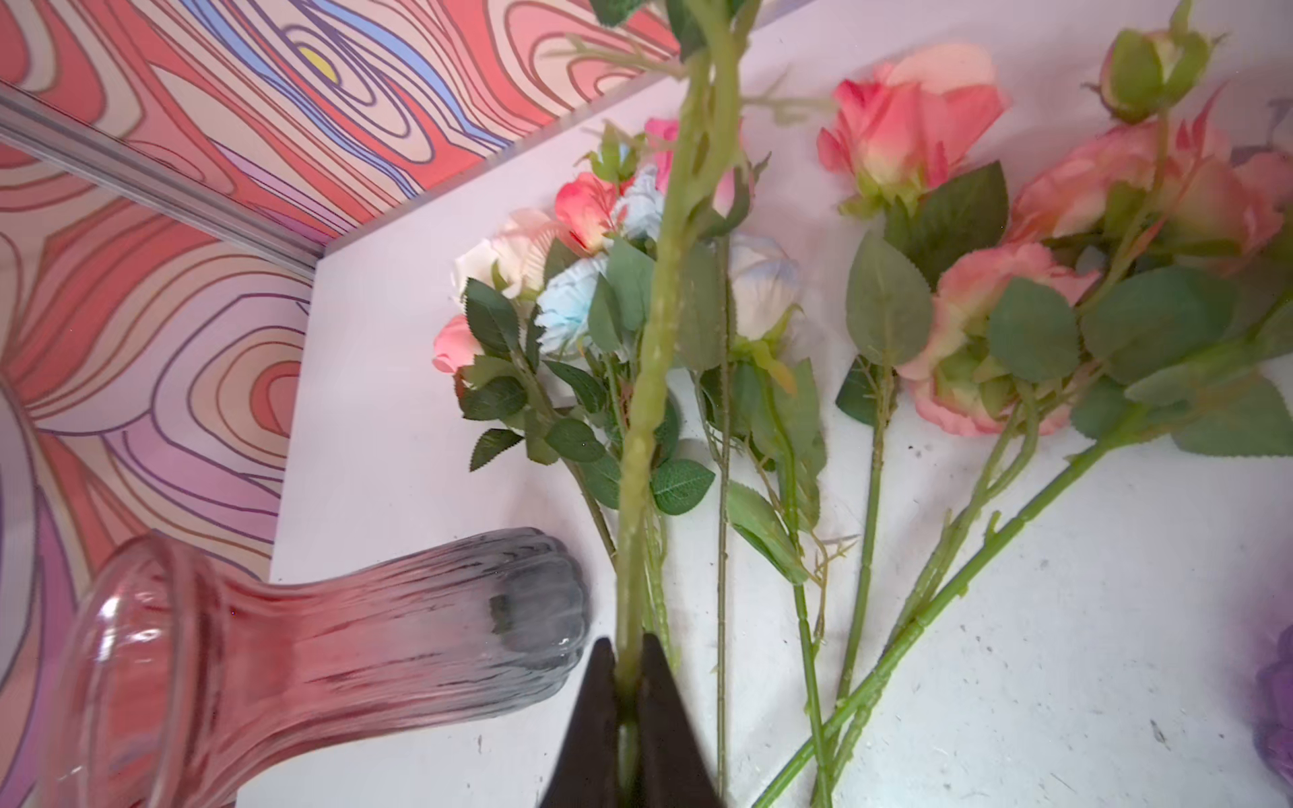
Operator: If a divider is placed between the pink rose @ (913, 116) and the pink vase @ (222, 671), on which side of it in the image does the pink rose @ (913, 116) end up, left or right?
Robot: right
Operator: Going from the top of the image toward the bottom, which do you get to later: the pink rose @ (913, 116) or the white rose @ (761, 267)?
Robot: the white rose
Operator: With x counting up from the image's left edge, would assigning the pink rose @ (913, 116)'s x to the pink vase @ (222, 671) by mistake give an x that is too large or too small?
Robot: too large
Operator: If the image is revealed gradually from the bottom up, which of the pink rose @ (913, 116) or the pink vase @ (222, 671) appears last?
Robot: the pink rose
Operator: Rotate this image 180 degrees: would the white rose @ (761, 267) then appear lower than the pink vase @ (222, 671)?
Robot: yes
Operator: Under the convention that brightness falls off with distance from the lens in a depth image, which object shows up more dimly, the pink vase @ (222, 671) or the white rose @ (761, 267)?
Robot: the white rose
